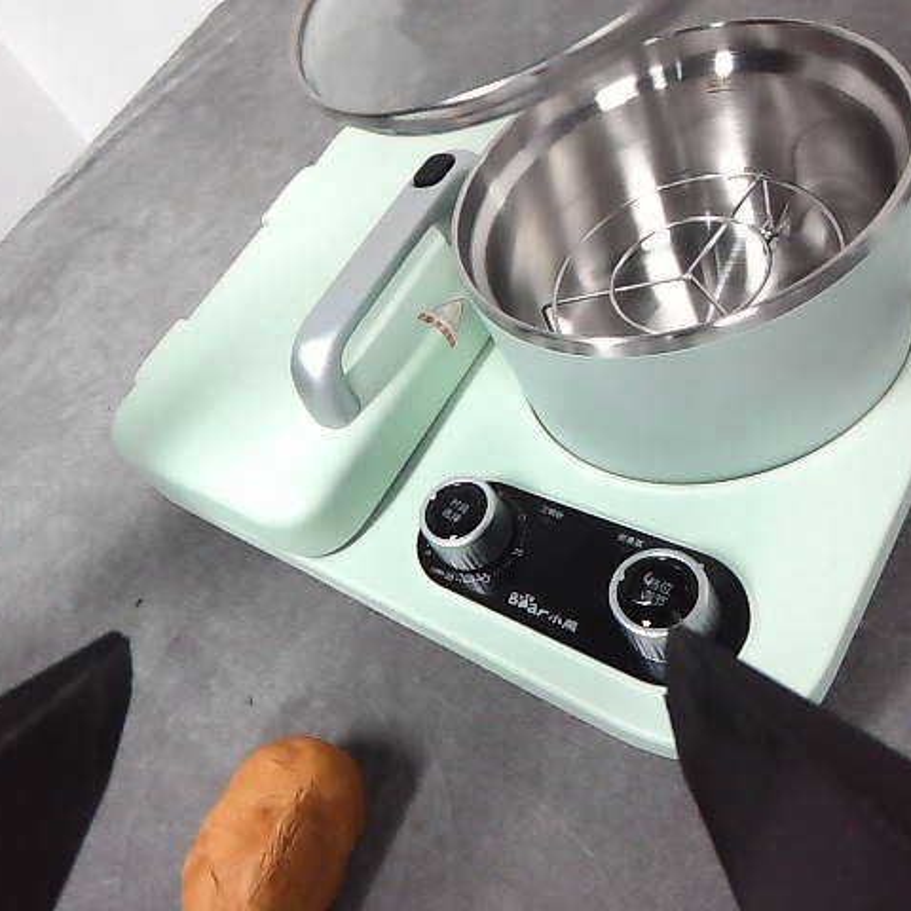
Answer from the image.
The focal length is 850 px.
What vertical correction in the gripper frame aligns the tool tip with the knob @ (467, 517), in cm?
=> down: 7.2 cm
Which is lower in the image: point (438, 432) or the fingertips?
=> the fingertips
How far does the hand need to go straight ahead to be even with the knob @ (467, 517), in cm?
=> 19.8 cm
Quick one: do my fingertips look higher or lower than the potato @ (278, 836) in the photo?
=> higher
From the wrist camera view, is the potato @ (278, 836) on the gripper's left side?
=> yes
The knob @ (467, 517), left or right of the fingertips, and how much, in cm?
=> right: 2.7 cm
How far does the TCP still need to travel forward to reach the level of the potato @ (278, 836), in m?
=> 0.145 m
